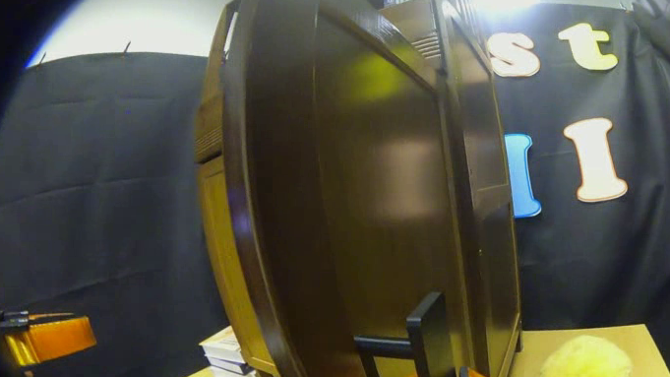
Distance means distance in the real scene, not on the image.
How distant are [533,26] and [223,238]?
1210 millimetres

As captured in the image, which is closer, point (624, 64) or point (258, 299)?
point (258, 299)

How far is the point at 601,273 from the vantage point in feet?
2.270

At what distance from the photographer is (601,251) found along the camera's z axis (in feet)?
2.300

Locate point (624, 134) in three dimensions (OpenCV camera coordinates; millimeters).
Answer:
(864, -252, 670)

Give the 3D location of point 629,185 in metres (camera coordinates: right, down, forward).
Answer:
(0.878, -0.057, 0.656)

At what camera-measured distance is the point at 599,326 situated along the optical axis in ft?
2.196

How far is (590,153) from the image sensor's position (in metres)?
0.745

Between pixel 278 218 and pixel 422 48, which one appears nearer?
pixel 278 218

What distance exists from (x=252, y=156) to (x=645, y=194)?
1.081m

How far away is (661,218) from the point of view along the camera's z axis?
56.5 cm

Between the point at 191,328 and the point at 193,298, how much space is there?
0.162 meters

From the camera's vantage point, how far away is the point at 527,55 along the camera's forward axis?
0.863 metres

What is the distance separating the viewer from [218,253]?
62.7 cm

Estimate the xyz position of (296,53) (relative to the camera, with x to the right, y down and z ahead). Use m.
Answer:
(-0.021, -0.064, 0.123)

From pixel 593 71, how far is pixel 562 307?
0.950m

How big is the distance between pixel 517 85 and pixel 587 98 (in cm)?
24.9

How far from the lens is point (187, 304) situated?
4.288ft

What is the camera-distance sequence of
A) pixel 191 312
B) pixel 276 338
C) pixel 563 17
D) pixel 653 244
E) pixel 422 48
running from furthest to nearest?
pixel 191 312 > pixel 563 17 > pixel 653 244 > pixel 422 48 > pixel 276 338

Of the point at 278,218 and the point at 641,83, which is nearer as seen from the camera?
the point at 278,218

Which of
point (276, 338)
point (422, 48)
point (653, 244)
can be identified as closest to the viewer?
point (276, 338)

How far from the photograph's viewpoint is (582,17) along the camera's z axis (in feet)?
2.406

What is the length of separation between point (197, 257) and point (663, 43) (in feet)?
6.696
